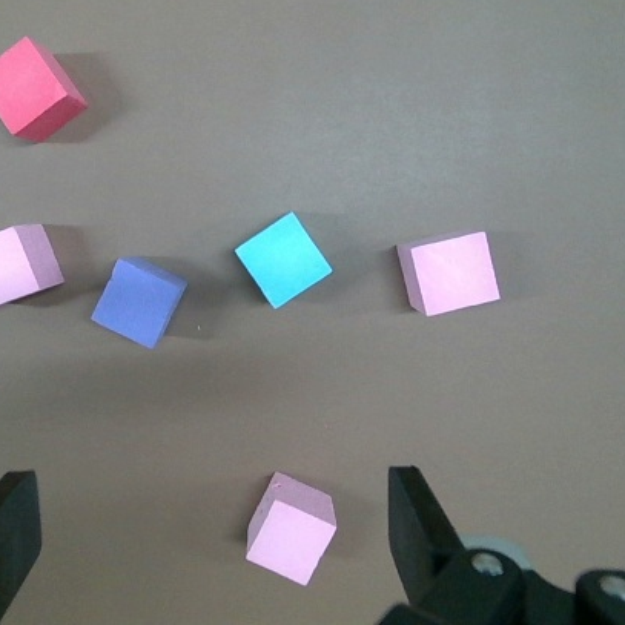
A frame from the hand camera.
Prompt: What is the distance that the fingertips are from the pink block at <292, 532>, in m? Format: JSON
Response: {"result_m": 0.393}

